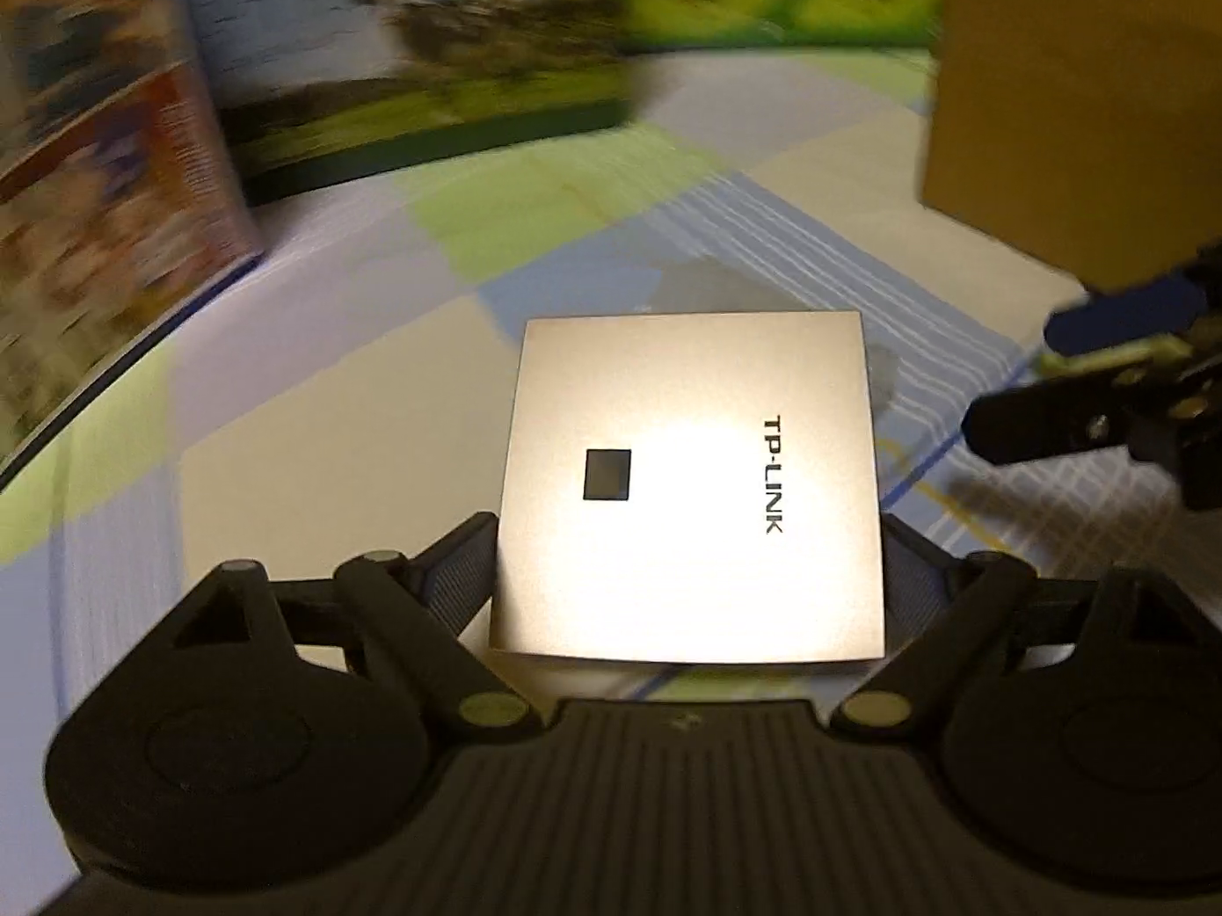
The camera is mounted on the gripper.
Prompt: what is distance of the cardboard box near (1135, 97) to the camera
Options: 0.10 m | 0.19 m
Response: 0.19 m

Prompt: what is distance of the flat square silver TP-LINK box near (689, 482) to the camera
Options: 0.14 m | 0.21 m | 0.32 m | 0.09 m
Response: 0.14 m

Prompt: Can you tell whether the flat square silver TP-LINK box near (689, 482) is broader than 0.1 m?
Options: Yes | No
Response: No

